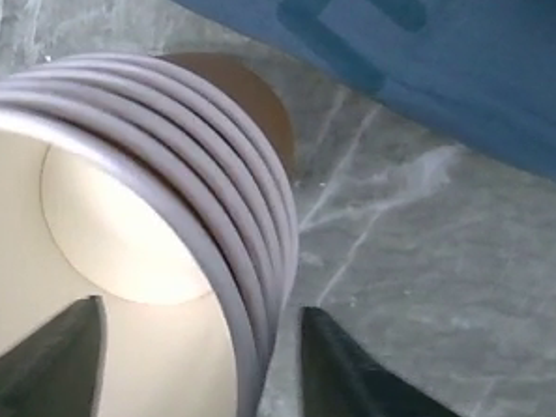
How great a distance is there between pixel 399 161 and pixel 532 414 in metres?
0.113

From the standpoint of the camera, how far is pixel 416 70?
24.1 cm

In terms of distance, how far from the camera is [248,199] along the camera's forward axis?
0.136 metres

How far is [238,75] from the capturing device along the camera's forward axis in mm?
230

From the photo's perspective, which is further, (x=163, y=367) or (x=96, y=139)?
(x=163, y=367)

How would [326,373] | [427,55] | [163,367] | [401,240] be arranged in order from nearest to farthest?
[326,373] < [163,367] < [427,55] < [401,240]

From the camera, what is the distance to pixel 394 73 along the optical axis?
0.796 ft

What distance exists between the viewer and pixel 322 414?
0.112 m

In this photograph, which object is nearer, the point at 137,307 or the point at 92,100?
the point at 92,100

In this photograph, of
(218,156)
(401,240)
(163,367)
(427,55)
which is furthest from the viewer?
(401,240)

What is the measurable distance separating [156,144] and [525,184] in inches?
6.68

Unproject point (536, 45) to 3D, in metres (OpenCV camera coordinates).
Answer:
(0.079, -0.050, 0.233)

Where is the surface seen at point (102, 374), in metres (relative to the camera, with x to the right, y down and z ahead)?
(-0.044, 0.042, 0.180)

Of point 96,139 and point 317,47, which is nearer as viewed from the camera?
point 96,139

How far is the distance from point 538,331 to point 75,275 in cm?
16.9

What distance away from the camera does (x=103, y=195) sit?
191 millimetres

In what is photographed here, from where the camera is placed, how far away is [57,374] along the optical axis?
0.358 feet

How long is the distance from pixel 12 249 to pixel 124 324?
37 millimetres

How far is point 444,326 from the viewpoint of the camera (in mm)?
277

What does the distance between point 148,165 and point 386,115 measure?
15.3 cm

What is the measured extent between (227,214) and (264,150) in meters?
0.038

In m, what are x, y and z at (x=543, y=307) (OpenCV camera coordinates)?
(0.095, 0.036, 0.268)

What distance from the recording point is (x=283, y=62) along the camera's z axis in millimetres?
251
